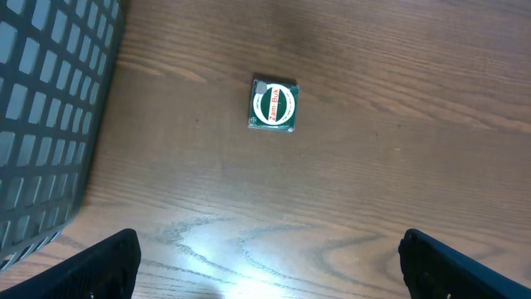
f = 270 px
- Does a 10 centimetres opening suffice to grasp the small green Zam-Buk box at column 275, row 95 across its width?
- Yes.
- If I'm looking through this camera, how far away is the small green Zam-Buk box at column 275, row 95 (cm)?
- 36.3 centimetres.
